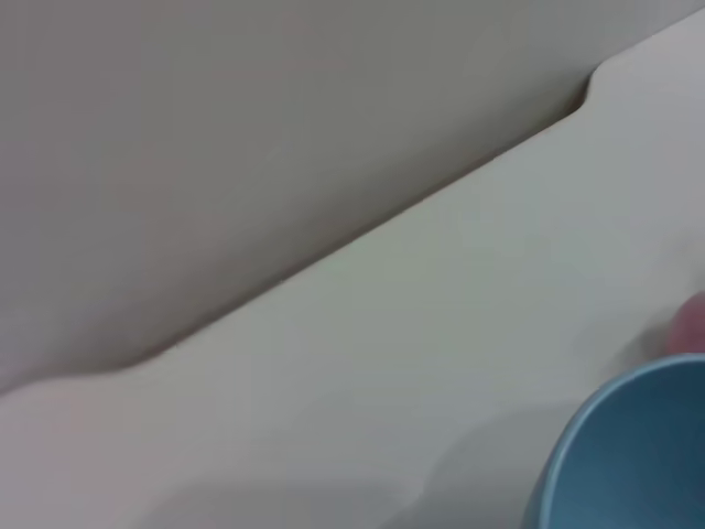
whats closer to the camera point (x=492, y=98) or point (x=293, y=353)
A) point (x=293, y=353)
B) point (x=492, y=98)
-> A
0.22 m — is point (x=267, y=88) closer than that to the camera?
A) No
B) Yes
-> A
Camera-to-point (x=373, y=267) range?
A) 0.346 m
B) 1.523 m
C) 3.198 m
D) 0.726 m
-> A
camera to point (x=494, y=435) distance pls
A) 0.132 m
B) 0.284 m
-> B
Judge whether point (x=342, y=71) lies more than 0.46 m away from the camera.
A) No
B) Yes
-> A
How distant is point (x=494, y=435) from point (x=342, y=71)?
A) 0.355 m
B) 0.720 m
C) 1.461 m
D) 0.175 m
-> D
Can you estimate how far point (x=548, y=337) is from point (x=492, y=98)?
A) 0.160 m
B) 0.293 m
-> A
Roughly how far is point (x=373, y=267) from point (x=293, y=353) in the actual scene?
A) 0.065 m
B) 0.039 m
C) 0.111 m
-> A
